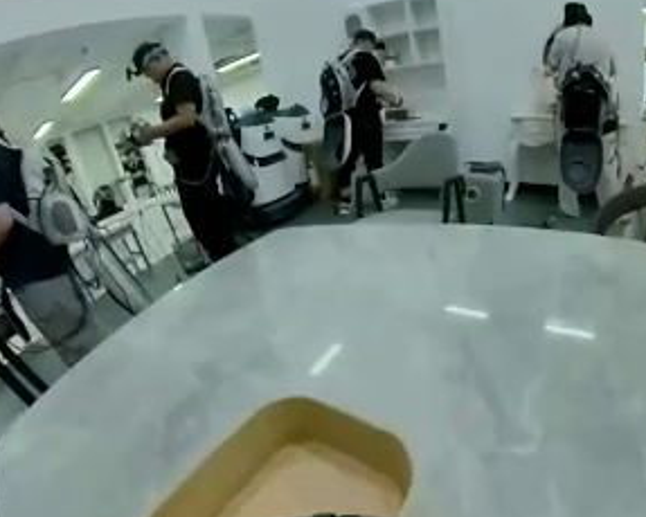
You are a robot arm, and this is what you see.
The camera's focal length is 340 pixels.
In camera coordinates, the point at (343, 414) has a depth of 19 cm.
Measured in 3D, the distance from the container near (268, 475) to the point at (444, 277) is 29 cm.
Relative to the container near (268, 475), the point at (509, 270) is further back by 18 cm.
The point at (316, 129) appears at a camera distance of 383 cm.
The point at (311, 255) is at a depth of 53 cm.
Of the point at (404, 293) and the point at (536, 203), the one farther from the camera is the point at (536, 203).
